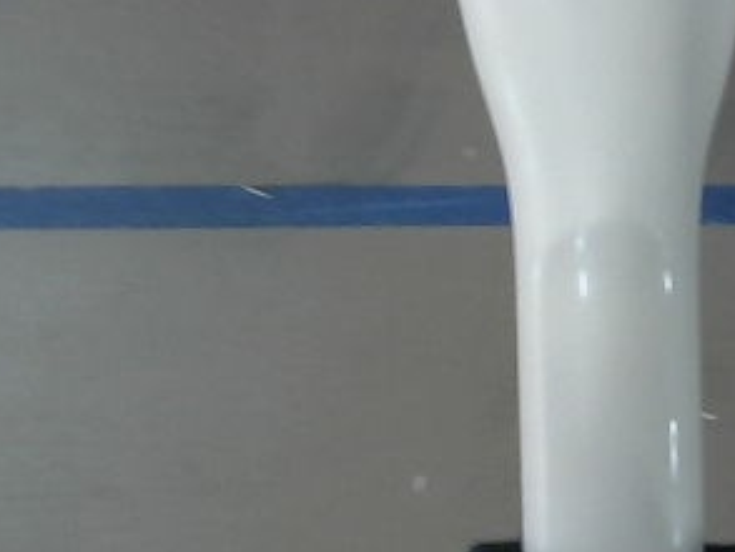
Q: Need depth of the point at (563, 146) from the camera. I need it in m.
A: 0.131
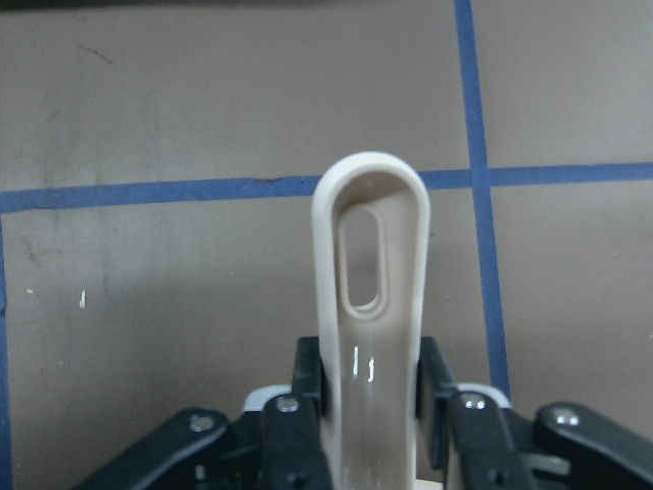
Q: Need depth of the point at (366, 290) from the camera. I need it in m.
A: 0.238
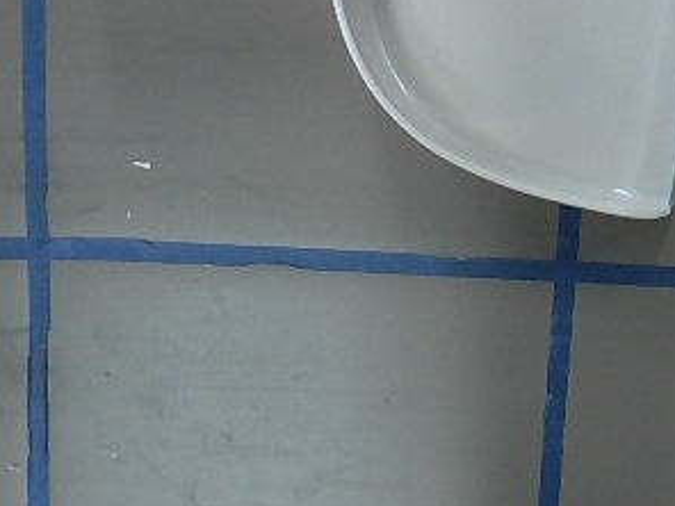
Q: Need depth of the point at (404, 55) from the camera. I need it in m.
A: 0.473
